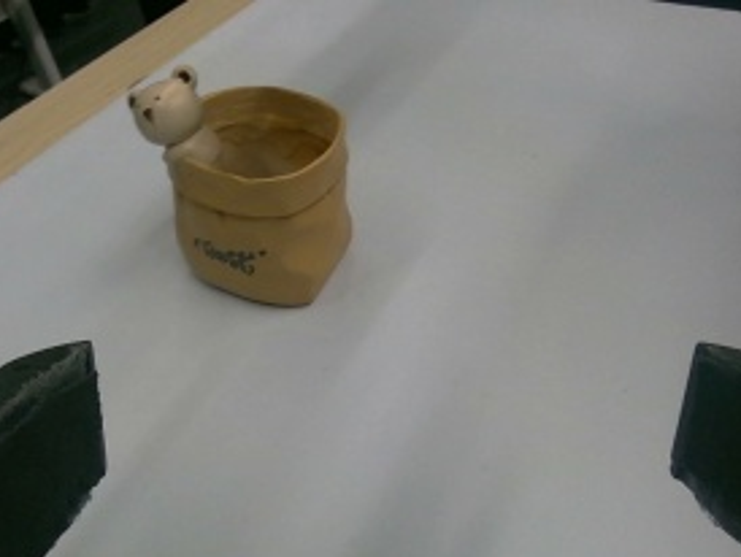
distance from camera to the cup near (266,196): 0.23 metres
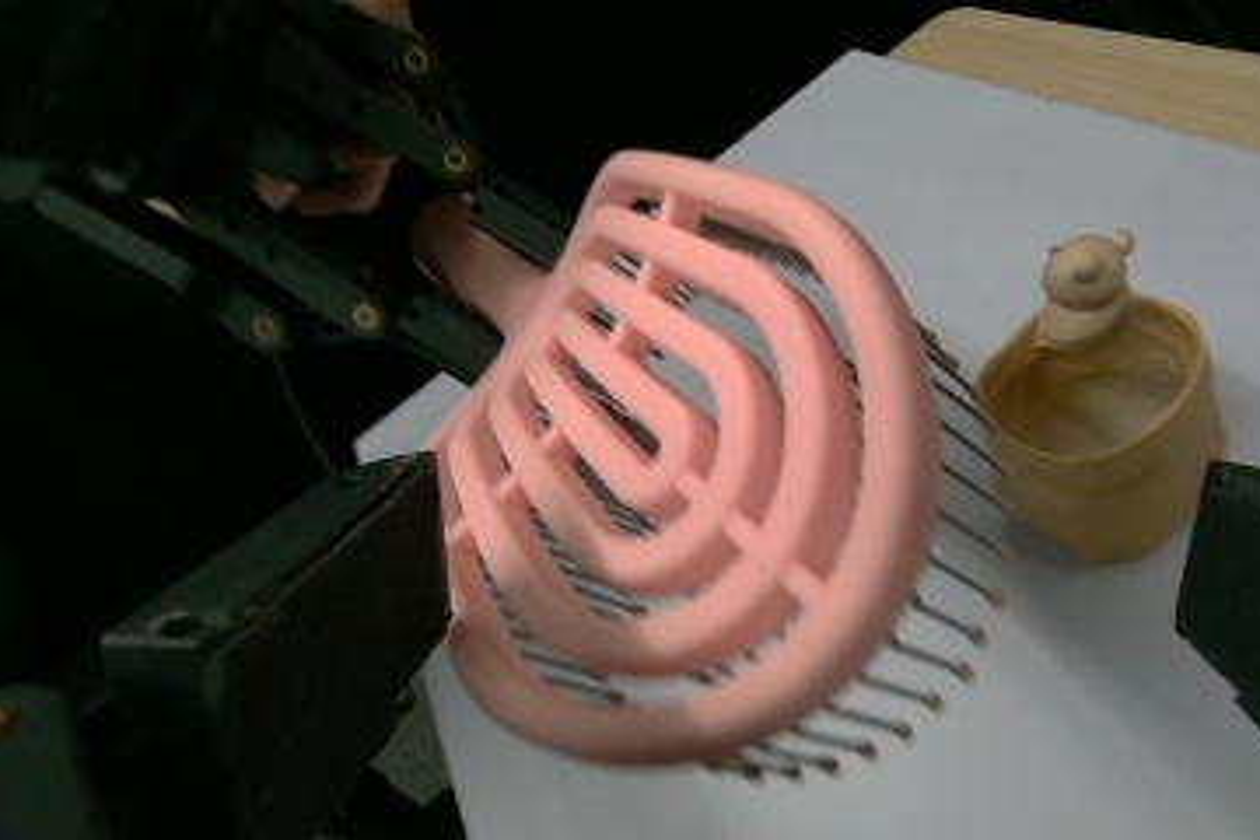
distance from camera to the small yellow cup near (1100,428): 0.30 metres
